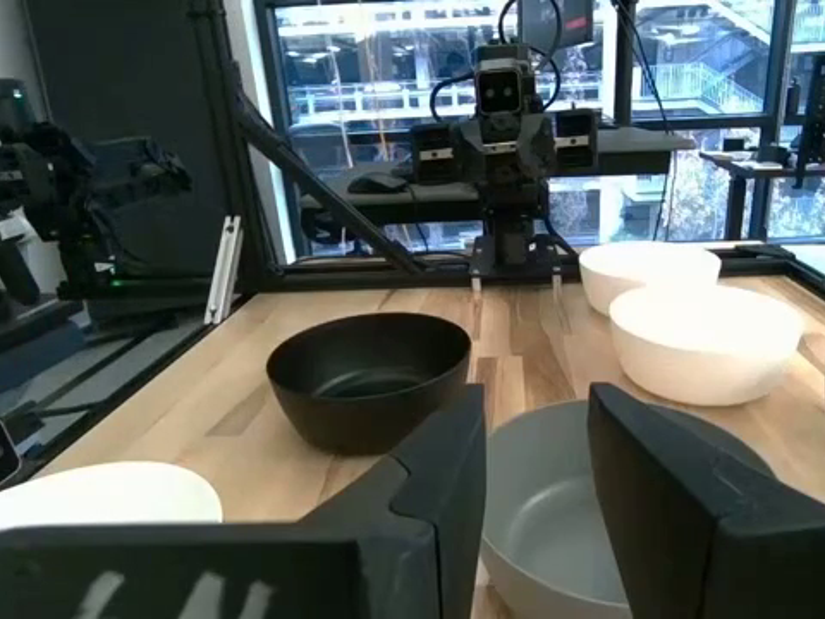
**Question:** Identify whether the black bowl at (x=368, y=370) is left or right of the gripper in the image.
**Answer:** left

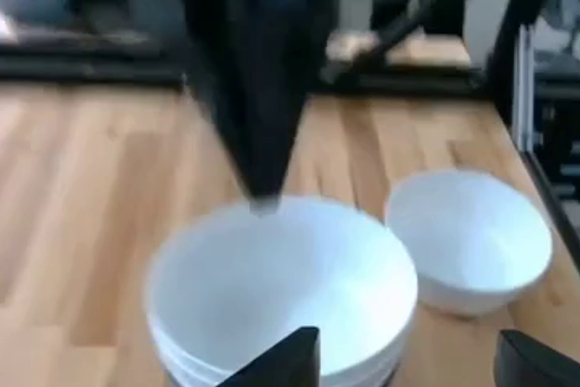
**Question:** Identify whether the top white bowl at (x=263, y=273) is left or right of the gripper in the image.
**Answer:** left

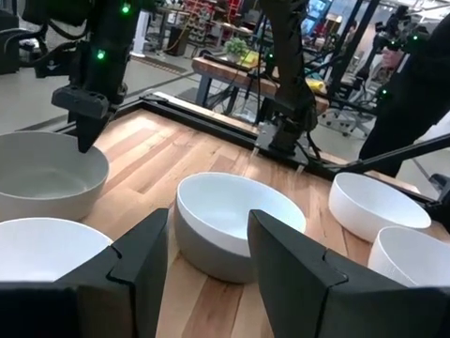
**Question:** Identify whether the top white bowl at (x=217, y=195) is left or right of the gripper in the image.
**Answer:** right

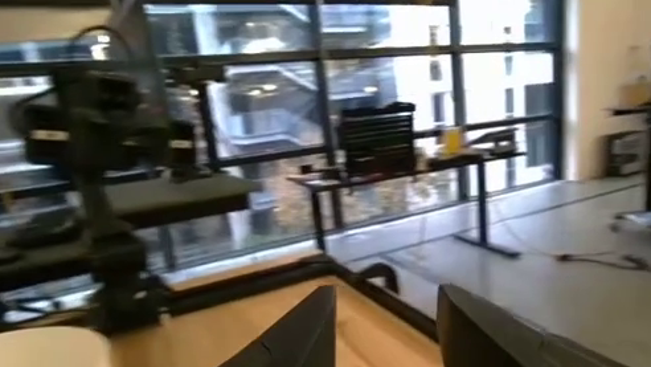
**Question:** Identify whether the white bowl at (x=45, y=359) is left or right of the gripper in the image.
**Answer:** left

